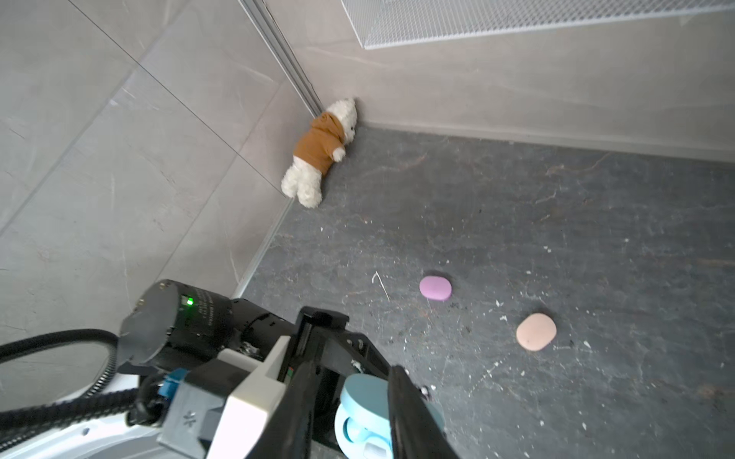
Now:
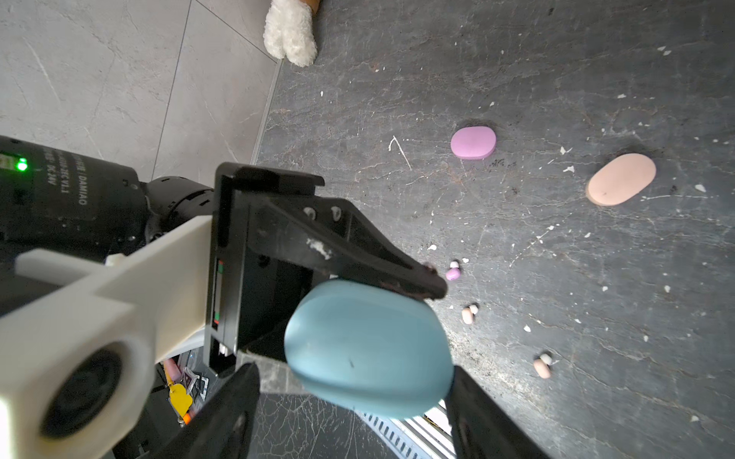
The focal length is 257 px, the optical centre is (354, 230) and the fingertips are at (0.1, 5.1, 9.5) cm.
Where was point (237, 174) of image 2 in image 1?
[313, 315]
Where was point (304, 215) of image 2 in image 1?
[347, 344]
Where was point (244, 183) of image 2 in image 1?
[315, 320]
